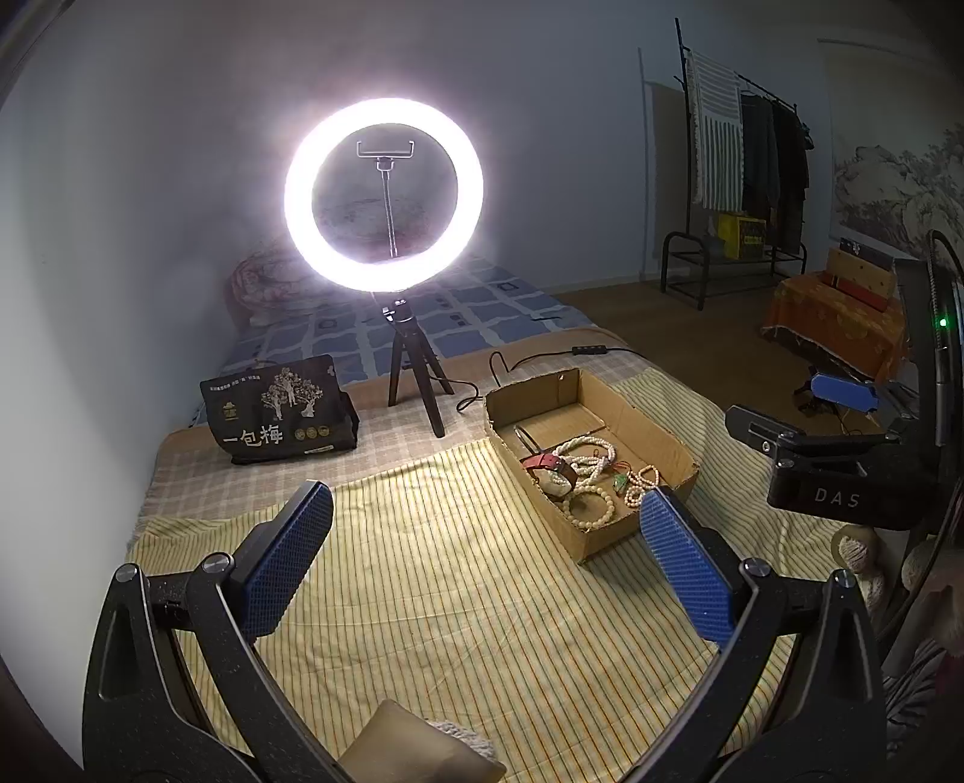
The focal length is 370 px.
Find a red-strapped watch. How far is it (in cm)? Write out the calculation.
Pixel: (547, 461)
Edges: (530, 456), (576, 482)
Size in pixels = sqrt((576 - 530)^2 + (482 - 456)^2) = 53 px
True size: about 6.0 cm
Depth = focal length * true size / size in pixels = 370 * 6.0 / 53 = 41.9 cm
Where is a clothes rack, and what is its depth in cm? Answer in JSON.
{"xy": [697, 256], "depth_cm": 177.5}
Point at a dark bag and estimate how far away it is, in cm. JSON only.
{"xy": [282, 411], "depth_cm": 48.7}
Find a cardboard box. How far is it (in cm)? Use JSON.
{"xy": [560, 406], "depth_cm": 56.9}
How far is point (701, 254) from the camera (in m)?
1.83
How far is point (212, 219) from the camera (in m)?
0.92
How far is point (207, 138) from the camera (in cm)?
82.2
